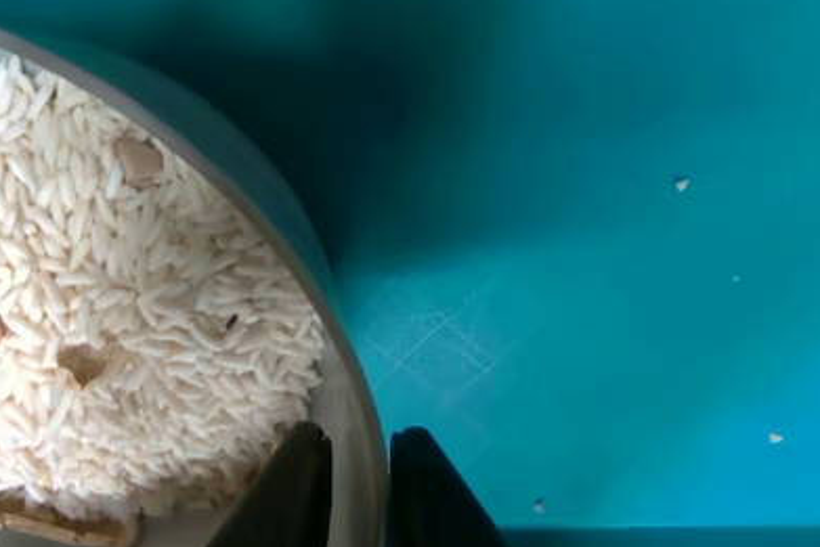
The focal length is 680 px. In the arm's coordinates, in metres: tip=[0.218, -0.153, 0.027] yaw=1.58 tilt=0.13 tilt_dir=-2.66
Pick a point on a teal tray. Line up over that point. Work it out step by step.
Teal tray: pixel (697, 86)
Where the gripper would land: (368, 339)
Error right in the image ≈ 0.050 m
Error up in the image ≈ 0.048 m
Image right, in the arm's axes = (cos(yaw), sin(yaw)) = (cos(1.58), sin(1.58)) = (-0.009, 1.000)
Image up, in the arm's axes = (-sin(yaw), cos(yaw)) = (-1.000, -0.009)
Move = error right × image right + error up × image up = 0.050 × (-0.009, 1.000) + 0.048 × (-1.000, -0.009) = (-0.048, 0.050) m
Goal = tip + move = (0.218, -0.153) + (-0.048, 0.050) = (0.170, -0.103) m
Distance to move = √((-0.048)² + 0.050²) = 0.069 m
Lined up already (within 0.02 m)? 0.069 ≥ 0.02, so no
